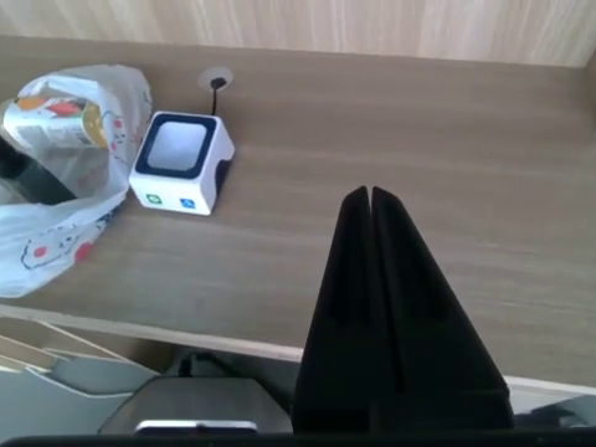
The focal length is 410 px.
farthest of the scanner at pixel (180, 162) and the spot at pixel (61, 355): the spot at pixel (61, 355)
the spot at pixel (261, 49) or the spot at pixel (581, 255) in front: the spot at pixel (581, 255)
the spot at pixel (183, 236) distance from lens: 50.4 centimetres
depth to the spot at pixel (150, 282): 47.6 centimetres
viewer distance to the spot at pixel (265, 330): 43.4 centimetres
